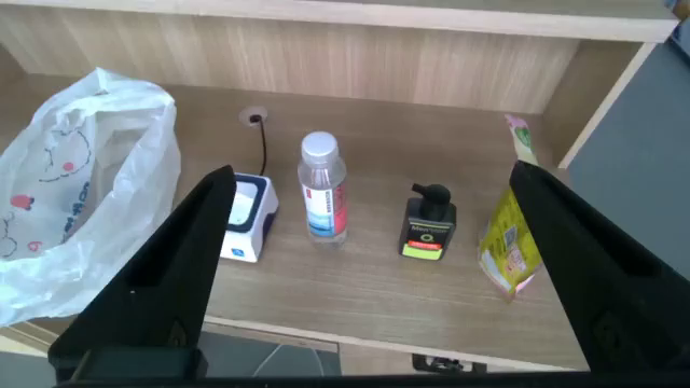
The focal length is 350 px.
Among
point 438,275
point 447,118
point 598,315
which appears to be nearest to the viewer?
point 598,315

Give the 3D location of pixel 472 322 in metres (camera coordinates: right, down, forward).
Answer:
(0.169, 0.169, 0.452)

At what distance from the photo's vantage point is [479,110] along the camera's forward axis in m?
0.728

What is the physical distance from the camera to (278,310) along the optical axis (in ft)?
1.538

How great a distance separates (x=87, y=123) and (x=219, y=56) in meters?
0.275

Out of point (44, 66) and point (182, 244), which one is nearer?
point (182, 244)

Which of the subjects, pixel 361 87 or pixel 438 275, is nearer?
pixel 438 275

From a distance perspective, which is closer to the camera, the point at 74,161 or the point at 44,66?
the point at 74,161

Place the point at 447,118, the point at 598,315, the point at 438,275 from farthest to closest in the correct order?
the point at 447,118 > the point at 438,275 > the point at 598,315

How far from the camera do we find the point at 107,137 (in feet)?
1.902

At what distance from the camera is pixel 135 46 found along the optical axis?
0.717 m

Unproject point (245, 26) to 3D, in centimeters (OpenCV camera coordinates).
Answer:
(-18.2, -31.1, 65.1)

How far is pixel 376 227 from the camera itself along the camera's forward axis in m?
0.542

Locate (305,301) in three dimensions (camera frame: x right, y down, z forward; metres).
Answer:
(-0.050, 0.148, 0.476)

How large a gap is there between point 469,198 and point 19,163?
0.666 metres

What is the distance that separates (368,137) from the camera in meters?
0.669

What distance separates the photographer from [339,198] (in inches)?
16.60

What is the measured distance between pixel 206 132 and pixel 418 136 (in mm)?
413

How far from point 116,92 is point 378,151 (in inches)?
17.58

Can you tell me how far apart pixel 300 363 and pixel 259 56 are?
0.904 meters

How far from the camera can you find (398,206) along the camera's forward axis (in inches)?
22.32

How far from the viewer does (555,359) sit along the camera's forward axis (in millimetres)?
420

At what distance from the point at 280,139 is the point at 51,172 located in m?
0.357
